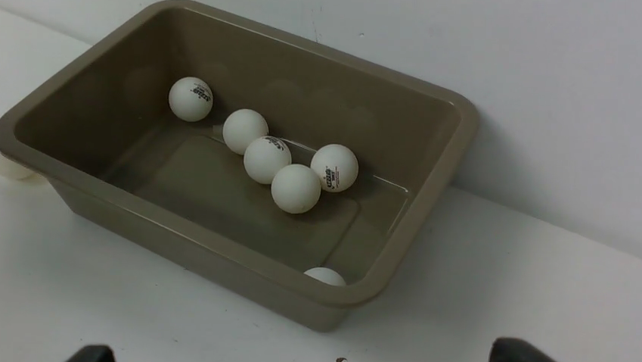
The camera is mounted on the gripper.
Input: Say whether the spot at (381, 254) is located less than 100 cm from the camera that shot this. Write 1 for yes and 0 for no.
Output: 1
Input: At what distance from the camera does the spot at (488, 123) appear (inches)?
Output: 21.9 in
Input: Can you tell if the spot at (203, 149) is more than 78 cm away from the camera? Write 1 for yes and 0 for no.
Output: 0
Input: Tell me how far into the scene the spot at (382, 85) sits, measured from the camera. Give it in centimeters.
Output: 55.0 cm
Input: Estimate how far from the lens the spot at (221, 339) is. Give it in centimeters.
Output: 48.3 cm
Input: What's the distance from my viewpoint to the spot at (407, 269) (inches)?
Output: 21.2 in
